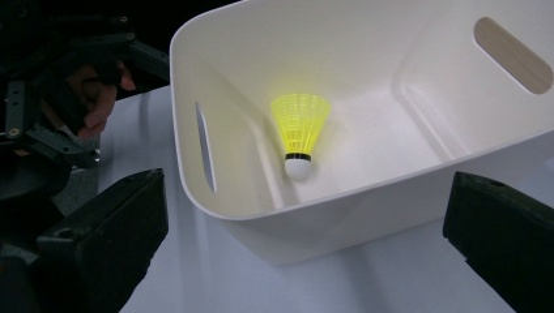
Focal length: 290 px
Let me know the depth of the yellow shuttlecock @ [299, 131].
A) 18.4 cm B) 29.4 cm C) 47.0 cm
B
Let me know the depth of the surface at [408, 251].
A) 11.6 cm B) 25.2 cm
B
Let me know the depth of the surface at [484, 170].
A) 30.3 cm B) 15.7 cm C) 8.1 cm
B
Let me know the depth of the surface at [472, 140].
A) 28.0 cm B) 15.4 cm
A
